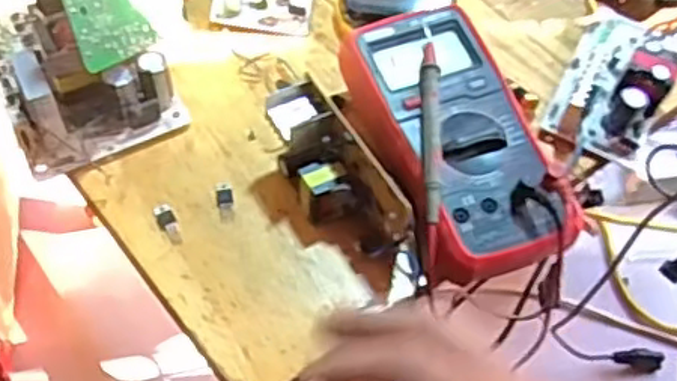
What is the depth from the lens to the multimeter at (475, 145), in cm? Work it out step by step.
Opposite edges: (382, 18), (522, 268)
Real span across the line of sight: about 18.0 cm
Span in pixels = sqrt((522 - 382)^2 + (268 - 18)^2) = 287 px
Focal length: about 840 px
Depth = focal length * real span / span in pixels = 840 * 18.0 / 287 = 52.7 cm
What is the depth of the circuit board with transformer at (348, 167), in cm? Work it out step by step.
Opposite edges: (273, 92), (389, 252)
Real span across the line of sight: about 12.1 cm
Span in pixels = sqrt((389 - 273)^2 + (252 - 92)^2) = 198 px
Depth = focal length * real span / span in pixels = 840 * 12.1 / 198 = 51.3 cm
